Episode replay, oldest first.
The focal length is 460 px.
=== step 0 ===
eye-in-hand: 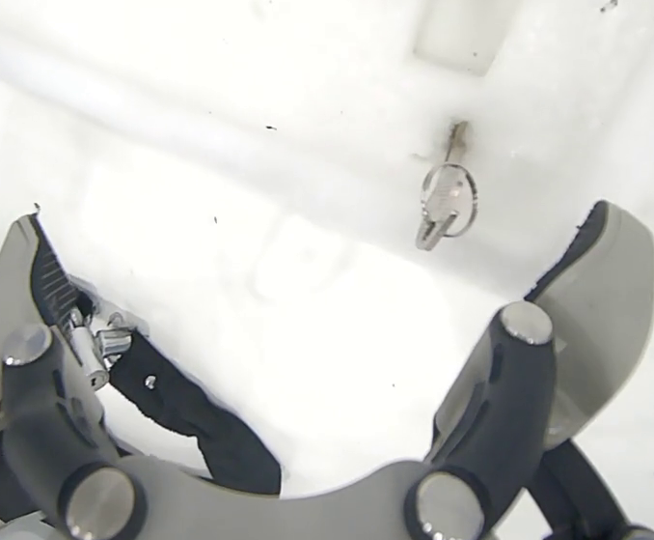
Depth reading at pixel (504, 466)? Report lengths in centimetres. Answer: 7.4
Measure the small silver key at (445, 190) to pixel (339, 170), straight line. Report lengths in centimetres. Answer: 3.5
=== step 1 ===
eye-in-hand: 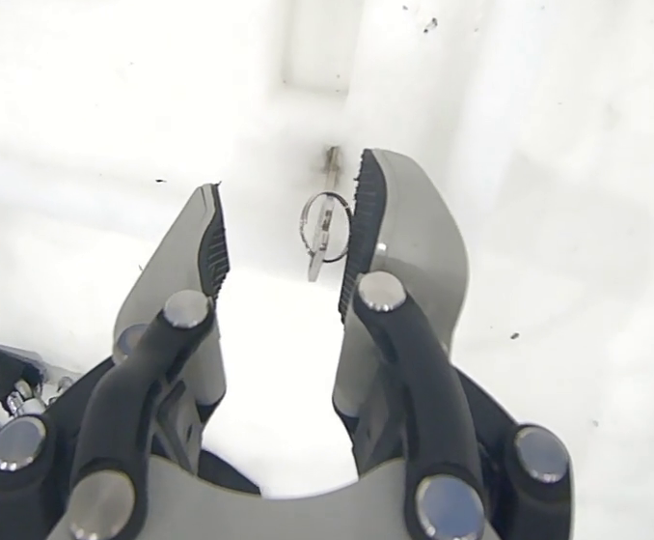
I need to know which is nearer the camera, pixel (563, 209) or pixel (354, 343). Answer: pixel (354, 343)
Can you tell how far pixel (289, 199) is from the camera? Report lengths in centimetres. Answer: 15.3
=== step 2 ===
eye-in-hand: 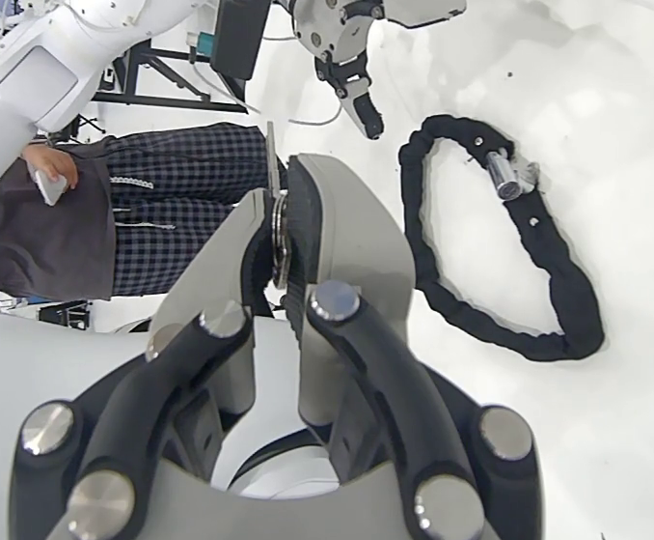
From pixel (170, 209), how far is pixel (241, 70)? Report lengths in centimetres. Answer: 65.6
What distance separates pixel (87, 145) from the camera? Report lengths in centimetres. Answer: 86.1
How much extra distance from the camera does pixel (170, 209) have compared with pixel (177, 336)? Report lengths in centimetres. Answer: 82.4
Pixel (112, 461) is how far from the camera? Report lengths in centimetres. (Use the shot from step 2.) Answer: 6.4
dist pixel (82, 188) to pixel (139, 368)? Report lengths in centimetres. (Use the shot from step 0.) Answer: 11.3
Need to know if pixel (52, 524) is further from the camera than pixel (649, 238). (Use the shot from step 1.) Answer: No
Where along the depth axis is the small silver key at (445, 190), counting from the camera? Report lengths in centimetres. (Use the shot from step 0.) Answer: 14.1
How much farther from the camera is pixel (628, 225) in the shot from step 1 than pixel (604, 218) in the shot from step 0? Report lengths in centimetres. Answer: 7.5
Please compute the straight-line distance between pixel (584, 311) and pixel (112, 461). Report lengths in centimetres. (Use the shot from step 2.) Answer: 37.0
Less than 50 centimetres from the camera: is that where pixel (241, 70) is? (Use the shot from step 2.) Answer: Yes
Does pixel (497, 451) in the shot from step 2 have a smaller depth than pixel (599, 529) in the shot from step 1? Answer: Yes
